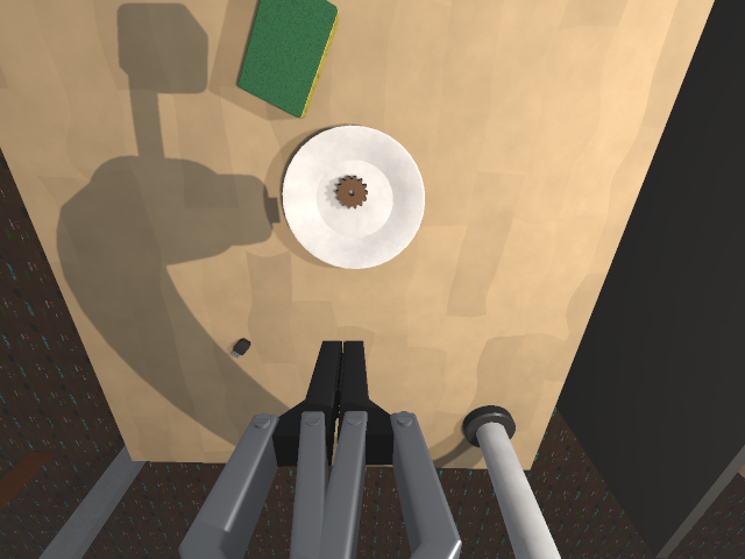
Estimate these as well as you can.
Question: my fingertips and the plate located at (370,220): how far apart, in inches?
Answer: The gap is 12.0 in.

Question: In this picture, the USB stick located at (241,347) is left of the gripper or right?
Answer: From what I can see, left.

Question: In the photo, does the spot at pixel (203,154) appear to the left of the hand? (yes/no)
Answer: yes

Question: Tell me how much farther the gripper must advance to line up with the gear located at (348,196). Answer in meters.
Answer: That'd be 0.289 m.

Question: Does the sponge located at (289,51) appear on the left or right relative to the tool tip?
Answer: Going by the photo, left.

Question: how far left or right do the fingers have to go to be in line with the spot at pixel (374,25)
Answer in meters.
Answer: 0.020 m right, approximately.

